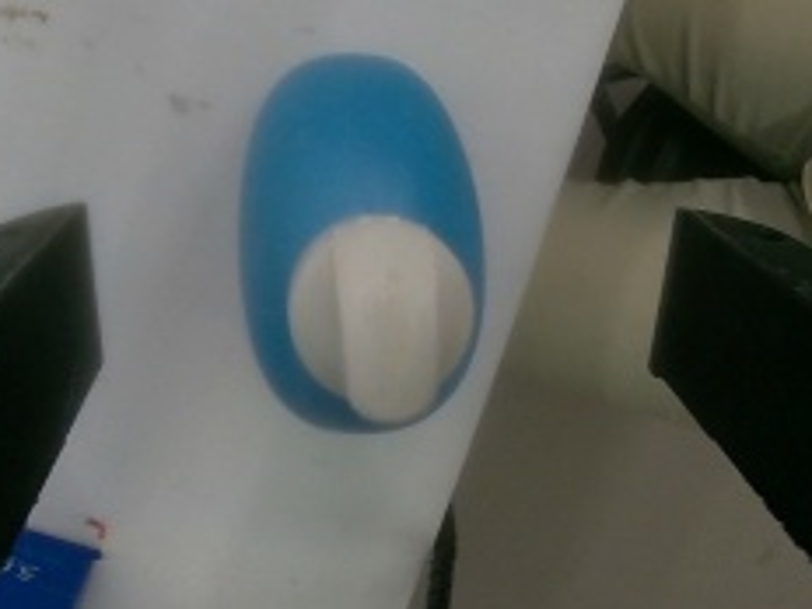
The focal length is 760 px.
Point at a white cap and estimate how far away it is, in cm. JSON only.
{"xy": [379, 306], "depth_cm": 12.4}
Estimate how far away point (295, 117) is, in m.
0.161
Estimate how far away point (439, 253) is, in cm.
13.1
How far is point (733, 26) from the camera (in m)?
0.443
